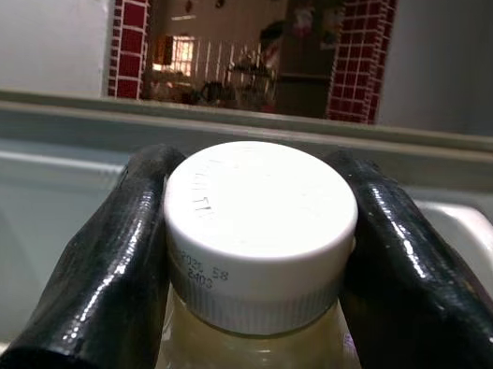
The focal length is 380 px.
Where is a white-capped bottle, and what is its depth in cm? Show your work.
Pixel: (260, 215)
Edges: (169, 253), (346, 260)
Apparent span = √((346 - 169)² + (260 - 253)²) = 177 px
Physical span ≈ 3.1 cm
Distance from the camera = focal length × physical span / apparent span = 380 × 3.1 / 177 = 6.7 cm
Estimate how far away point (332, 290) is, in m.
0.066
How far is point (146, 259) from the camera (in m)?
0.060
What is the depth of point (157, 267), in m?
0.063
